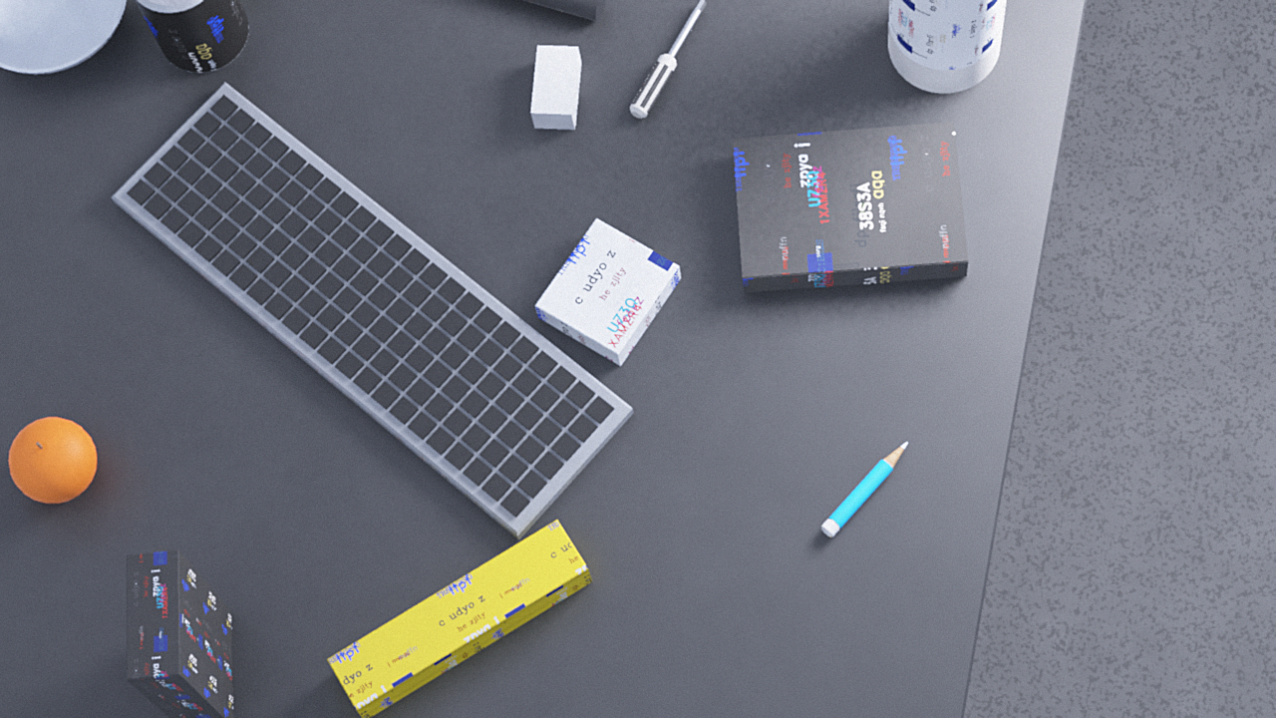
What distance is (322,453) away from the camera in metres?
1.935

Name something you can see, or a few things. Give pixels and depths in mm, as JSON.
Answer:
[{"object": "screwdriver", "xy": [662, 70], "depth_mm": 2010}, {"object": "keyboard", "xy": [374, 309], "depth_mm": 1955}]

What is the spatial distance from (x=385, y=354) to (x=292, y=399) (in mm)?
81

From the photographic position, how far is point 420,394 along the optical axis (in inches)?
75.90

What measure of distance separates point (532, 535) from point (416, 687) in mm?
140

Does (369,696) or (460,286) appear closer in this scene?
(369,696)

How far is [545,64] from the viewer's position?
2.007 m

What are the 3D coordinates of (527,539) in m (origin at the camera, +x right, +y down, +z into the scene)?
(-0.080, 0.132, 1.861)

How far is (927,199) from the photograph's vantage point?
194.1 centimetres

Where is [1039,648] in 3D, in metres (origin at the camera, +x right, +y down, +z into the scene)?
(0.404, 0.291, 2.566)

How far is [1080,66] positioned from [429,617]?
1.245 meters

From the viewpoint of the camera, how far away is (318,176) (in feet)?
6.557

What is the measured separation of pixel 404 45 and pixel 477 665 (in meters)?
0.516

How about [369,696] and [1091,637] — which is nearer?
[369,696]

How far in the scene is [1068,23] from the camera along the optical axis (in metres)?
2.016

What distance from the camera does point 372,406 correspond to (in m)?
1.931

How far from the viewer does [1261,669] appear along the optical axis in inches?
100.07
